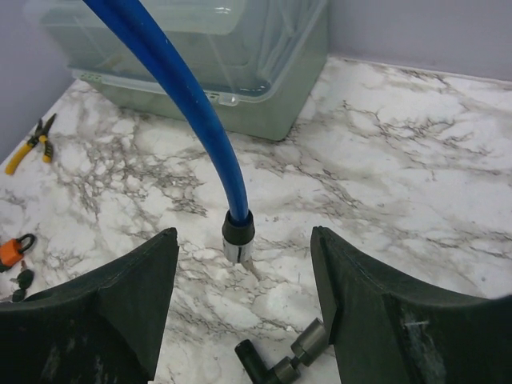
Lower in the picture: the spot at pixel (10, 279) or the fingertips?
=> the spot at pixel (10, 279)
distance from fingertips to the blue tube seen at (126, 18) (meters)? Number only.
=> 0.099
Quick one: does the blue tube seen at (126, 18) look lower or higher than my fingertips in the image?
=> higher
